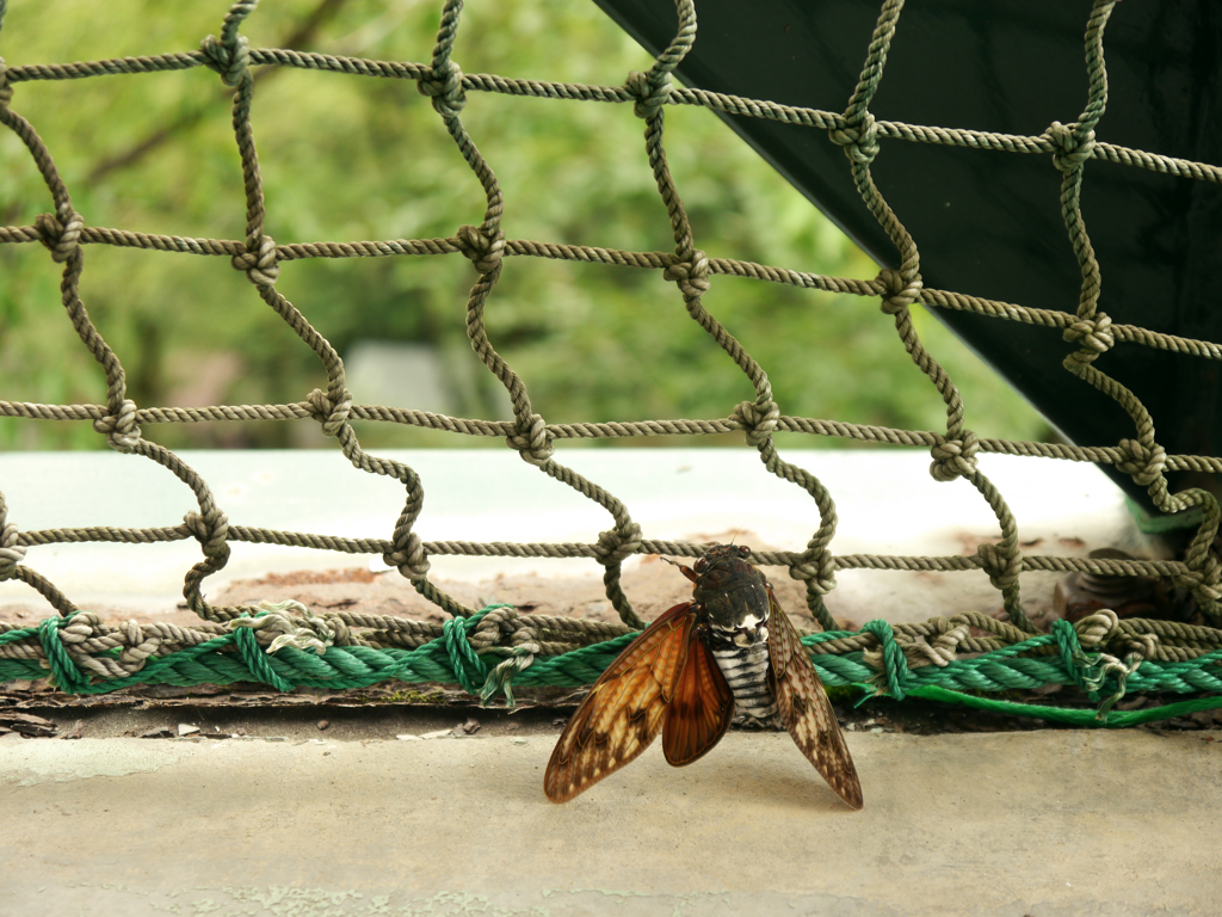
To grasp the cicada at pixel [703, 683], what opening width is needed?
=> Somewhere near 5.3 centimeters.
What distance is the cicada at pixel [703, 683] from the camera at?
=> Depth: 31.2 centimeters.
